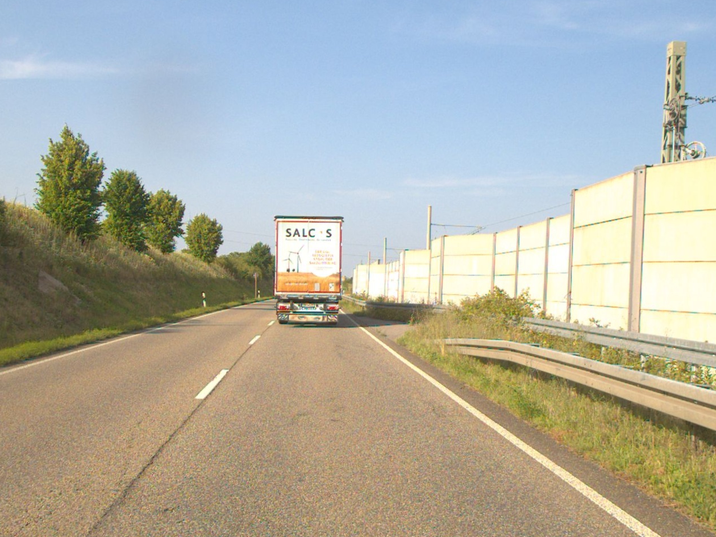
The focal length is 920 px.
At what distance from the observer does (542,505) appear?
6523 millimetres

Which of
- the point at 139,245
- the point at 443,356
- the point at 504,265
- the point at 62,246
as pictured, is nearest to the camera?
the point at 443,356

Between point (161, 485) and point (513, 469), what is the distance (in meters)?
2.98

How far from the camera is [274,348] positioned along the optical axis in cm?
2288

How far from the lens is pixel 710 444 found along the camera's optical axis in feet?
27.4

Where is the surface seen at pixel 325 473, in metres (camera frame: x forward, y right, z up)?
(7.61, -0.27, -1.63)

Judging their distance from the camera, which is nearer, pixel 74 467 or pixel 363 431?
pixel 74 467

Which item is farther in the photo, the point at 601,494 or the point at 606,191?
the point at 606,191

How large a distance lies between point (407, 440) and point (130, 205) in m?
61.2

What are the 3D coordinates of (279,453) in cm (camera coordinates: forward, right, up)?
(846, -72, -164)

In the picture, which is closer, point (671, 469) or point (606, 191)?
point (671, 469)

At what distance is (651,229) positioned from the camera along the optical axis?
806 inches

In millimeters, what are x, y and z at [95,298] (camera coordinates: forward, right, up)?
(38918, -11258, -1236)

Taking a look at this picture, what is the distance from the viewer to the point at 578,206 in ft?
83.4

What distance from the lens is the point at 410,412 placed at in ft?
37.3

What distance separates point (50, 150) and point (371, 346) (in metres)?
35.2

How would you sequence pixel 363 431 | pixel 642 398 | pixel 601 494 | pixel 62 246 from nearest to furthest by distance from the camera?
pixel 601 494
pixel 642 398
pixel 363 431
pixel 62 246

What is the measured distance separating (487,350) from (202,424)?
745 cm

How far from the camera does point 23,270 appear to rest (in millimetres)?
33811

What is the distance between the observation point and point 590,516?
6.23 metres

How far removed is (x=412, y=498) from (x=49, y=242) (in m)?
38.5

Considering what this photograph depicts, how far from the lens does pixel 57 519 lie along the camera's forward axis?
5886 mm

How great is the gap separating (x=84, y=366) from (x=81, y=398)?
15.7ft
